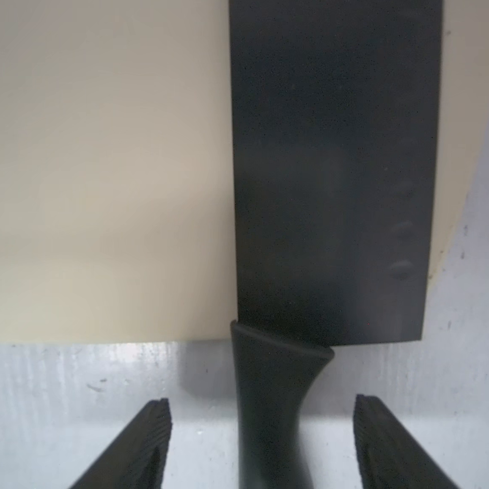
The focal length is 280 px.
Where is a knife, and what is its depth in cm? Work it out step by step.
Position in the image: (334, 157)
Opposite edges: (235, 235), (429, 235)
Apparent size = 429 - 235 = 194 px
True size ≈ 6.5 cm
Distance = focal length * true size / apparent size = 280 * 6.5 / 194 = 9.4 cm
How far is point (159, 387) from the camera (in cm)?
10.5
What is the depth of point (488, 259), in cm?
10.0
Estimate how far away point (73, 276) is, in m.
0.098
